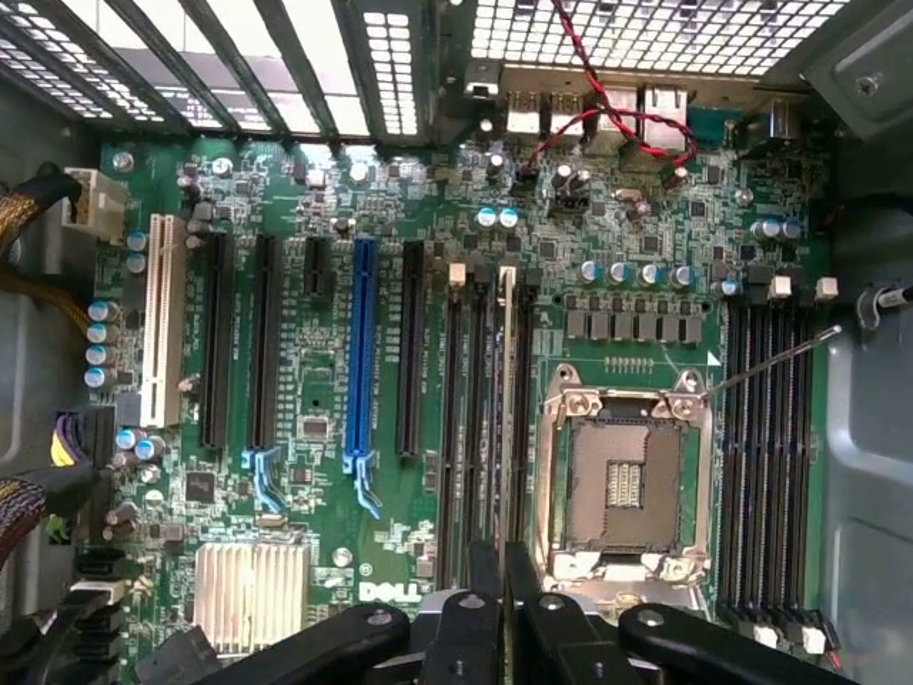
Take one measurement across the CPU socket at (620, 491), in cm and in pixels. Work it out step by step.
Physical size ≈ 7.8 cm
Edges: (535, 489), (709, 495)
Size in the image = √((709 - 535)² + (495 - 489)²) = 174 px
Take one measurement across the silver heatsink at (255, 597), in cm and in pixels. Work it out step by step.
Physical size ≈ 4.6 cm
Edges: (195, 595), (307, 599)
Size in the image = √((307 - 195)² + (599 - 595)²) = 112 px
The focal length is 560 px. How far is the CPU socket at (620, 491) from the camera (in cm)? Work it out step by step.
Distance from the camera = focal length · physical size / size in the image = 560 · 7.8 / 174 = 25.1 cm
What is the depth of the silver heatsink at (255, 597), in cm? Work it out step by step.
Distance from the camera = focal length · physical size / size in the image = 560 · 4.6 / 112 = 23.0 cm
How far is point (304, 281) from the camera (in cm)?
23.5
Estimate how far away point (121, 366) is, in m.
0.236
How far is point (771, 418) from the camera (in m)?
0.247
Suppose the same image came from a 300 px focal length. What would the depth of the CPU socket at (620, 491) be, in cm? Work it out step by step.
Distance from the camera = focal length · physical size / size in the image = 300 · 7.8 / 174 = 13.4 cm
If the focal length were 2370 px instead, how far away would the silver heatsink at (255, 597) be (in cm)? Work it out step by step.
Distance from the camera = focal length · physical size / size in the image = 2370 · 4.6 / 112 = 97.3 cm
